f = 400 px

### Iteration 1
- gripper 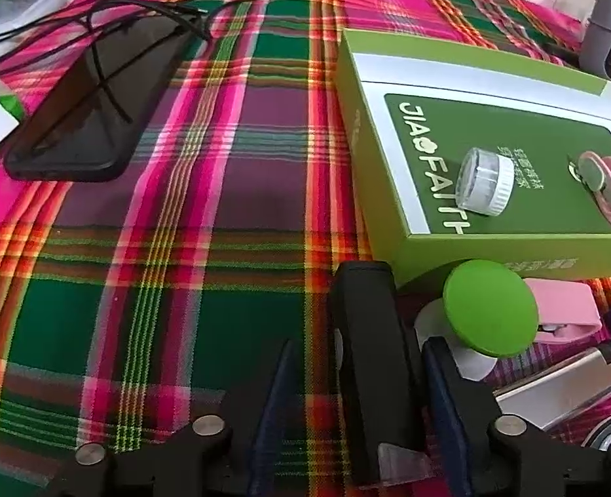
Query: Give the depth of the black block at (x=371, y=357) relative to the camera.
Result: about 10.6cm

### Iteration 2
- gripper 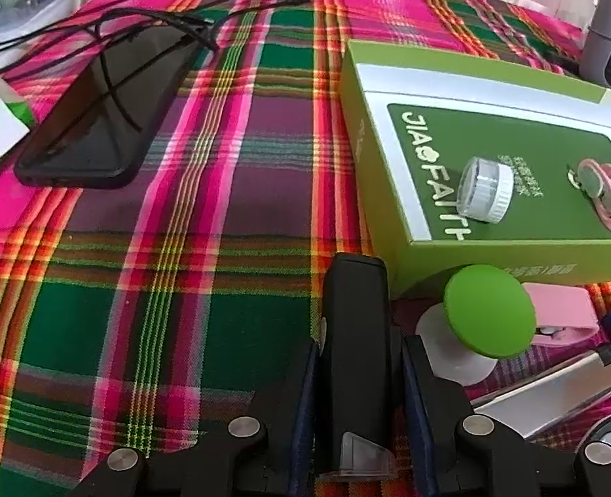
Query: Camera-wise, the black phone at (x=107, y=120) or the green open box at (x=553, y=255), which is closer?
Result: the green open box
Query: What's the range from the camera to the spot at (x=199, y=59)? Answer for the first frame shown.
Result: about 23.3cm
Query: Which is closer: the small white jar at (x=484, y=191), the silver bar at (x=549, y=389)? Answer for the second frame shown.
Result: the silver bar
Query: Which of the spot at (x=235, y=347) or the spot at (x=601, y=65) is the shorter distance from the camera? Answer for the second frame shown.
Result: the spot at (x=235, y=347)
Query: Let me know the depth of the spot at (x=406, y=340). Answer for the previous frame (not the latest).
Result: about 11.0cm
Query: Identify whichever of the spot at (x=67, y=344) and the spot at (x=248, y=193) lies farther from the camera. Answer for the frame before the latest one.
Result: the spot at (x=248, y=193)
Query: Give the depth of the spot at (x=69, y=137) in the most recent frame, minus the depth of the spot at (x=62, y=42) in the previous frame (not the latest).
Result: -6.6cm
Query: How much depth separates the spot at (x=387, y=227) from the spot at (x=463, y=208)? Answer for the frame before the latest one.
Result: about 3.3cm
